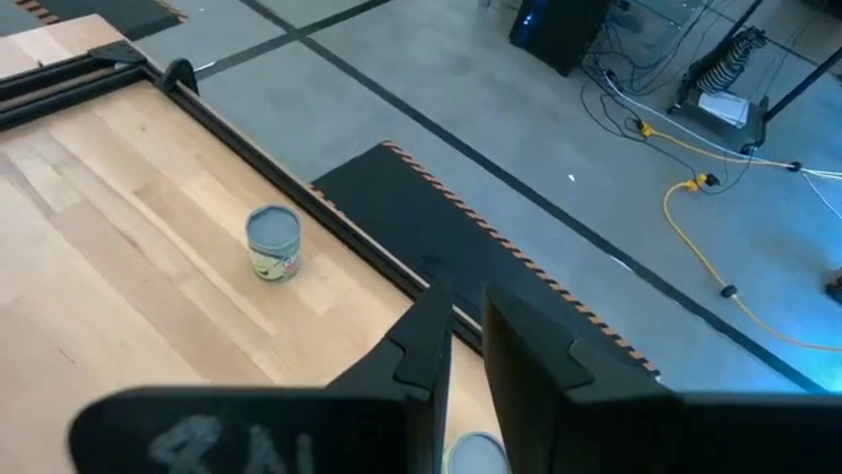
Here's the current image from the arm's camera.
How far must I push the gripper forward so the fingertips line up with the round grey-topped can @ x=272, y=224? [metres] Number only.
0.384

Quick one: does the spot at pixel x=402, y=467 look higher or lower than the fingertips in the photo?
lower

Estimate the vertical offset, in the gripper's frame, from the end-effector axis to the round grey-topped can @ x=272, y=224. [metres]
0.112 down

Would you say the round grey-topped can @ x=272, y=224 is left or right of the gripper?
left

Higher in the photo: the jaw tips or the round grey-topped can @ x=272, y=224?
the round grey-topped can @ x=272, y=224

